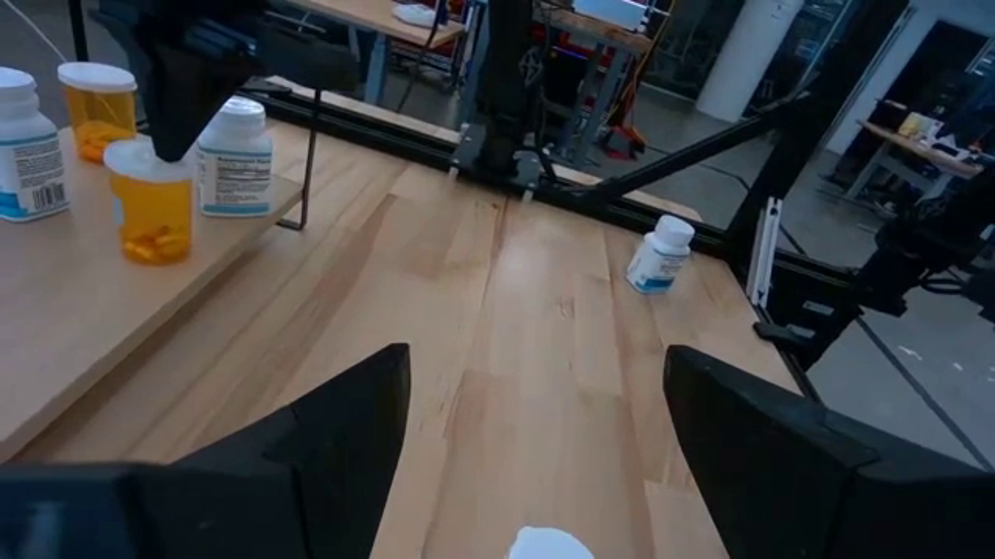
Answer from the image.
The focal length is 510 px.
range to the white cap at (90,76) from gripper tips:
44 cm.
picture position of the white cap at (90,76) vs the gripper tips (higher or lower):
Higher.
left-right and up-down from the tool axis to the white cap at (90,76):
Left 32 cm / up 7 cm.
